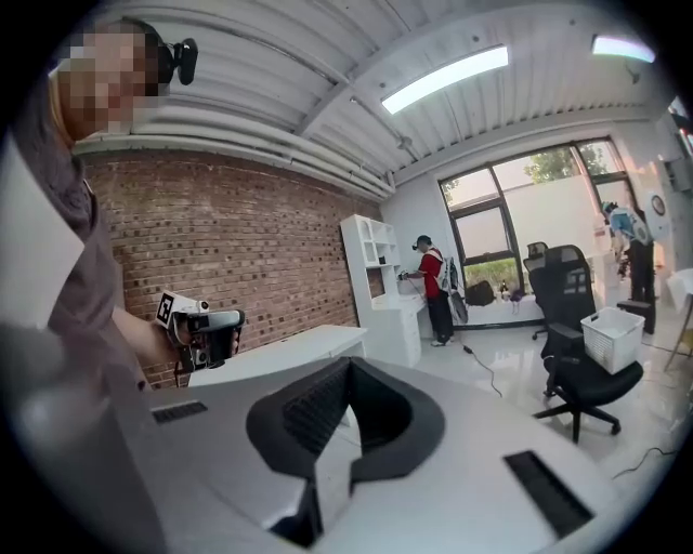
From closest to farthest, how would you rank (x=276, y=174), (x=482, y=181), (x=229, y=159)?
(x=229, y=159) < (x=276, y=174) < (x=482, y=181)

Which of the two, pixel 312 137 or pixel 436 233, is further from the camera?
pixel 436 233

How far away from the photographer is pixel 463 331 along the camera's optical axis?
7.315 feet

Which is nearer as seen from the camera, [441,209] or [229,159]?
[229,159]

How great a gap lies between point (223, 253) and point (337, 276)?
1244 millimetres

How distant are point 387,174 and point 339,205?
1261 millimetres

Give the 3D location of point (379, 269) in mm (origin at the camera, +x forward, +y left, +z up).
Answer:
(2489, -458, 116)

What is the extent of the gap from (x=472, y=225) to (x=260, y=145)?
3142mm

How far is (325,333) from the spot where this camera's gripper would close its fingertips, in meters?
1.345

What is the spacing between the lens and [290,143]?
126.3 cm

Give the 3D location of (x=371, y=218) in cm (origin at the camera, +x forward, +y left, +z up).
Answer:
(282.4, -39.8, 107.0)

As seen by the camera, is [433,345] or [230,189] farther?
[433,345]

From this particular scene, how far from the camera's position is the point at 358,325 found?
2139 millimetres

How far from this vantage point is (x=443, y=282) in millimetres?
2104

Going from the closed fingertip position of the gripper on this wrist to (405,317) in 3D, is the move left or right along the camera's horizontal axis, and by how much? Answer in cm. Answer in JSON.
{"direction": "right", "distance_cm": 60.4}

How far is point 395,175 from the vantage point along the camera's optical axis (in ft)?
8.855

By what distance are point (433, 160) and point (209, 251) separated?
3266mm

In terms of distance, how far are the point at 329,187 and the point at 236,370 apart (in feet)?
7.613

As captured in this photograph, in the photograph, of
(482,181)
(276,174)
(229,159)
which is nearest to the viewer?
(229,159)

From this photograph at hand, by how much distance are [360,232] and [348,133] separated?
4.283ft

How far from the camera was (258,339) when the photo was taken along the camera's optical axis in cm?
123.1

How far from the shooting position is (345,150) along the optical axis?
1.983m

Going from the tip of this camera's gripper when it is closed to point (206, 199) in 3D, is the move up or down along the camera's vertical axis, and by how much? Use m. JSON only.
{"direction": "up", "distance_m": 0.710}

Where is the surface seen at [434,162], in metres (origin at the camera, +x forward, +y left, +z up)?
(2.212, -1.412, 1.910)

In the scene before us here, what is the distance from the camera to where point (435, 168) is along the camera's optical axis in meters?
2.309

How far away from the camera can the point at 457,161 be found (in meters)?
2.063

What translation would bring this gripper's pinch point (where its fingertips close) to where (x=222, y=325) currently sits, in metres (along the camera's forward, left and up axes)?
(0.120, 0.205, -0.026)
